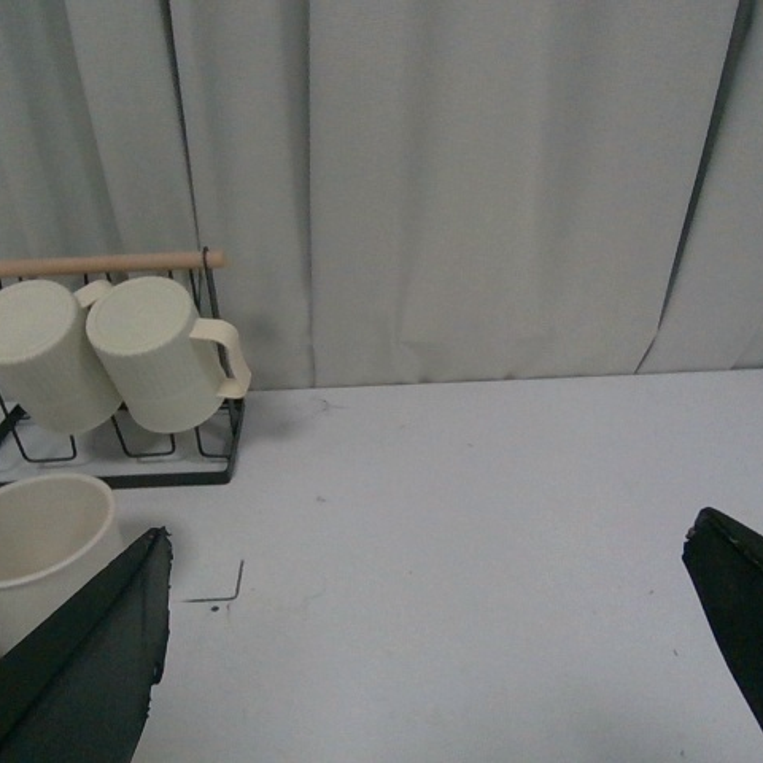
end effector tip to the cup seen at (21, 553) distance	38.5 cm
